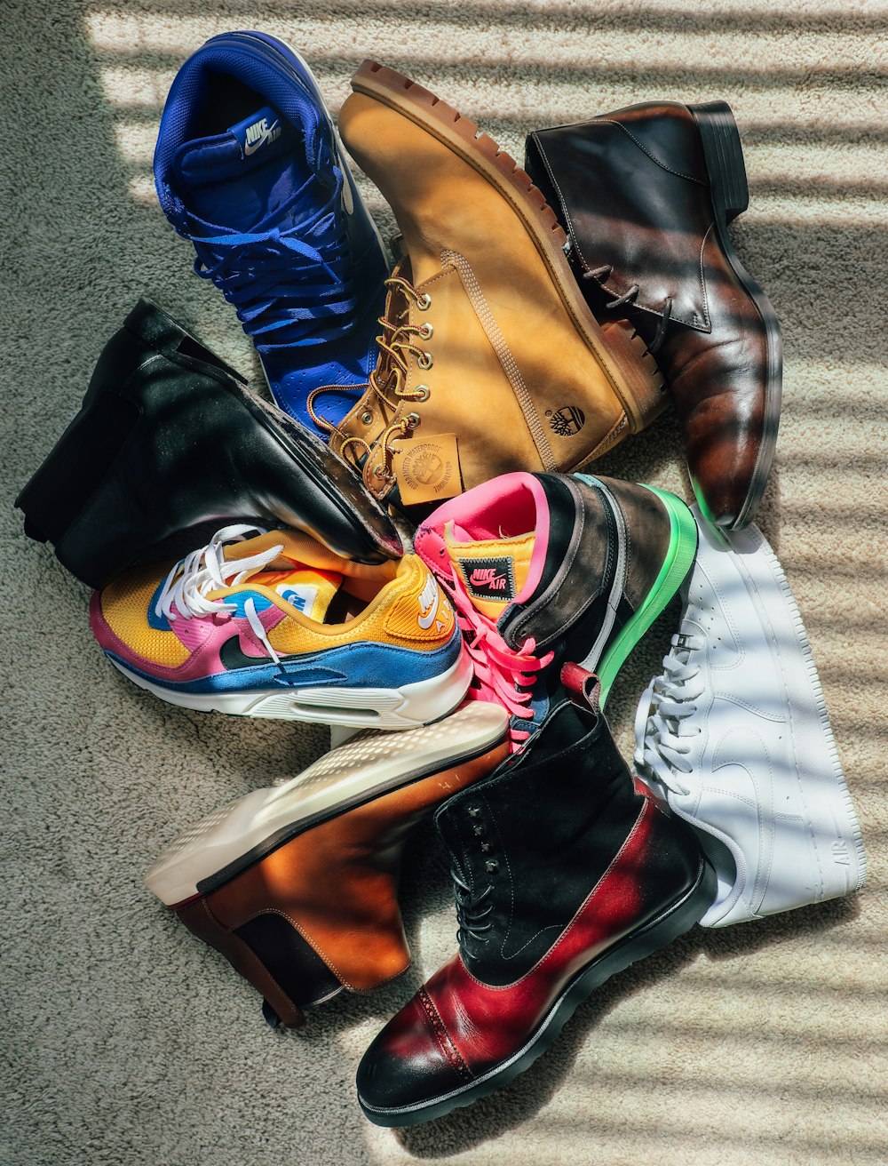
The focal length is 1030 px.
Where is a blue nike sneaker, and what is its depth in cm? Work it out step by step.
Pixel: (273, 217)
Opposite edges: (213, 38), (343, 417)
Apparent size = sqrt((343 - 213)^2 + (417 - 38)^2) = 401 px
True size: about 26.2 cm
Depth = focal length * true size / apparent size = 1030 * 26.2 / 401 = 67.3 cm
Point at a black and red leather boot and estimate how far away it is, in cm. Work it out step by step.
Pixel: (536, 913)
Opposite edges: (407, 1123), (623, 762)
Apparent size = sqrt((623 - 407)^2 + (1123 - 762)^2) = 421 px
True size: about 28.6 cm
Depth = focal length * true size / apparent size = 1030 * 28.6 / 421 = 70.0 cm
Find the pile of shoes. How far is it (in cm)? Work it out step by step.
Pixel: (458, 554)
Opposite edges: (368, 64), (548, 1043)
Apparent size = sqrt((548 - 368)^2 + (1043 - 64)^2) = 995 px
True size: about 66.9 cm
Depth = focal length * true size / apparent size = 1030 * 66.9 / 995 = 69.3 cm
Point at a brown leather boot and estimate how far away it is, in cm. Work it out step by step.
Pixel: (476, 316)
Opposite edges: (399, 75), (525, 467)
Apparent size = sqrt((525 - 399)^2 + (467 - 75)^2) = 412 px
True size: about 27.6 cm
Depth = focal length * true size / apparent size = 1030 * 27.6 / 412 = 69.0 cm
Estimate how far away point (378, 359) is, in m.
0.722
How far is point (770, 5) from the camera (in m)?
0.720
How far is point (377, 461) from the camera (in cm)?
71.5
